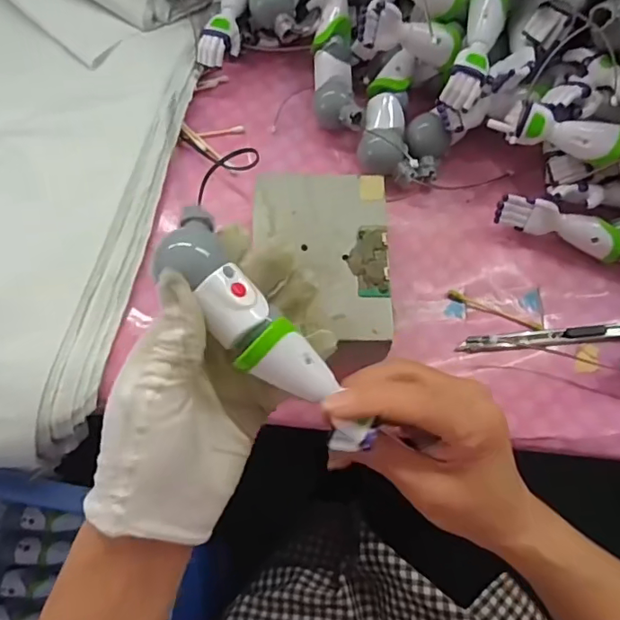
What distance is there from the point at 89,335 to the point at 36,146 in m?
0.177

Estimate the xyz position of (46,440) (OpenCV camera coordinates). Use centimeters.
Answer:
(-18.4, 9.1, 36.4)

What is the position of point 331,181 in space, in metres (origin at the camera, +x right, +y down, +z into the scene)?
(0.015, -0.091, 0.366)

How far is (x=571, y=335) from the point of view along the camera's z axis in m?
0.375

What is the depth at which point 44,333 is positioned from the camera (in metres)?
0.364

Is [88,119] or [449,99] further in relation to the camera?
[88,119]

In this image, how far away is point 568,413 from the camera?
0.365 meters

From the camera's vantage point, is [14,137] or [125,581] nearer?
[125,581]

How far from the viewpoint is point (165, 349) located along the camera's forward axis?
0.228m

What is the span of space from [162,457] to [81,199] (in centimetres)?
25.6

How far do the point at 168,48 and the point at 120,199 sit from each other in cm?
15.2

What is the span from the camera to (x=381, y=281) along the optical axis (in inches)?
13.21

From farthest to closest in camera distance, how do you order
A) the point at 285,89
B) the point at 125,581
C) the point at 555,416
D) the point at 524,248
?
the point at 285,89
the point at 524,248
the point at 555,416
the point at 125,581

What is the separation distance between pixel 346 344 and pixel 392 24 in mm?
240

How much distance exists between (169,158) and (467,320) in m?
0.267

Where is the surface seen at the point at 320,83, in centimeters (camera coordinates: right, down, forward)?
(0.9, -19.0, 43.5)

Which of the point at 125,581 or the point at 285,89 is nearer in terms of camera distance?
the point at 125,581

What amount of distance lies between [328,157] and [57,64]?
0.254 meters

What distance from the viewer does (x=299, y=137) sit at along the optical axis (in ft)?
1.459

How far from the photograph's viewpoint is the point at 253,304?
24.1cm

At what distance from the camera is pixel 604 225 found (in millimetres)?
384

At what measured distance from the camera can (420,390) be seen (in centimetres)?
24.4

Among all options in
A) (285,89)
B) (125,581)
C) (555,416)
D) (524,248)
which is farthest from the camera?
(285,89)
